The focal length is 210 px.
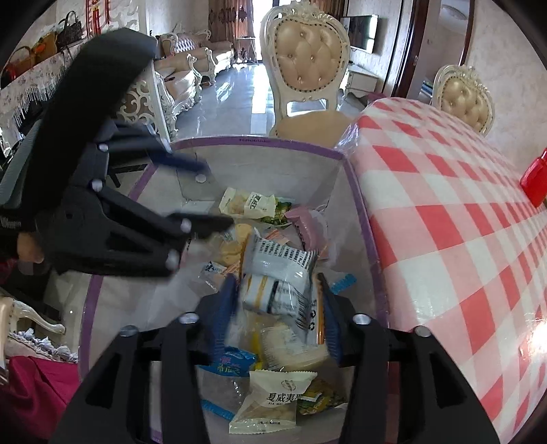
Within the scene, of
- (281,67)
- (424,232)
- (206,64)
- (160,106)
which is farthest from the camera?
(206,64)

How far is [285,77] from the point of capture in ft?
2.543

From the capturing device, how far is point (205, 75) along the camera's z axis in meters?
2.452

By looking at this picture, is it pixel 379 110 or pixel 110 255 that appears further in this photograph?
pixel 379 110

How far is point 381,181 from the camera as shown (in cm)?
20.8

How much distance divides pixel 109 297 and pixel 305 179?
0.295 m

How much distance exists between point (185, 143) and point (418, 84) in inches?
120.13

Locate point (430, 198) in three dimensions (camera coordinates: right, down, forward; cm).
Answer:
(18.7, -3.3, 20.1)

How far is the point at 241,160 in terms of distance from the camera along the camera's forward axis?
0.286m

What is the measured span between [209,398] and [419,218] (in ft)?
0.926

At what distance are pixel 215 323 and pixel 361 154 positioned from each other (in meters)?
0.250

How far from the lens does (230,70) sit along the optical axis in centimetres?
349.9

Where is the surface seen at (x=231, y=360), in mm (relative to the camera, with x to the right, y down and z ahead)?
(-39, 122, 161)

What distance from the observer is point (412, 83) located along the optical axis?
1738 mm

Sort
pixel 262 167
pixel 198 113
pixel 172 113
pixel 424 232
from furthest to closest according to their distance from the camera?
pixel 198 113 → pixel 172 113 → pixel 262 167 → pixel 424 232

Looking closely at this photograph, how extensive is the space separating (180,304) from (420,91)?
337.7 cm

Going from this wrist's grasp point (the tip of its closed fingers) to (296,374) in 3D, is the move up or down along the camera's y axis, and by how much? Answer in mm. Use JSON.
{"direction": "down", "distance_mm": 91}

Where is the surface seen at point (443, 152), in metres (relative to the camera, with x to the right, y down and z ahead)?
(0.330, -0.146, 0.292)

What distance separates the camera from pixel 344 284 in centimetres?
19.9

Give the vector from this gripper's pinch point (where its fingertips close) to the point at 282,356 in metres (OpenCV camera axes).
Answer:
(0.006, 0.088, 0.046)

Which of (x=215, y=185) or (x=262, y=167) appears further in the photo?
(x=215, y=185)

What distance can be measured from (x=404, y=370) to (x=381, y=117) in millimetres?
417

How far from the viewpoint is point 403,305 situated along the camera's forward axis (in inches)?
5.17

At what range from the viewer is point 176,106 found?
1601 millimetres

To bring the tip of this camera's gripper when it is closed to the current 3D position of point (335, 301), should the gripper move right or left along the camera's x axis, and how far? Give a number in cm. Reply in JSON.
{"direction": "right", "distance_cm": 2.6}

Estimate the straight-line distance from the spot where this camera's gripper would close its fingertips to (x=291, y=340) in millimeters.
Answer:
96

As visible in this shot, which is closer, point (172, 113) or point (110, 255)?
point (110, 255)
